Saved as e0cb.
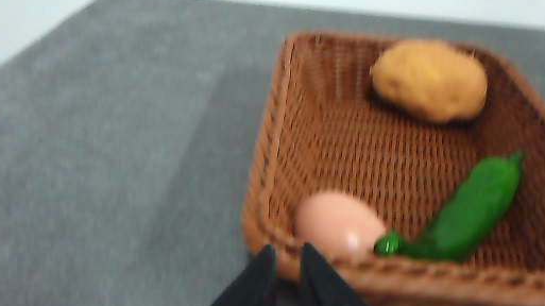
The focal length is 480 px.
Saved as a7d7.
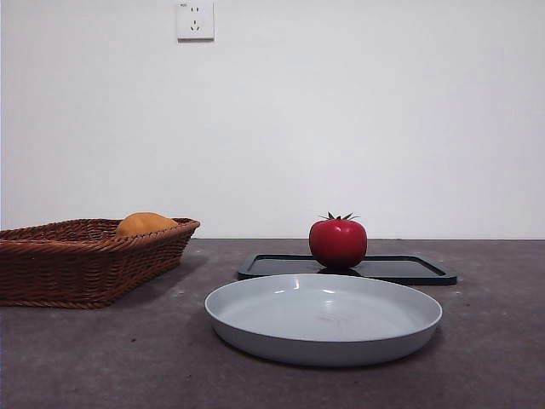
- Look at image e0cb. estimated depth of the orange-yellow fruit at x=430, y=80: 14.8 inches.
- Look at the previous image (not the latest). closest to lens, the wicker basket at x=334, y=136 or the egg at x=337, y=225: The egg.
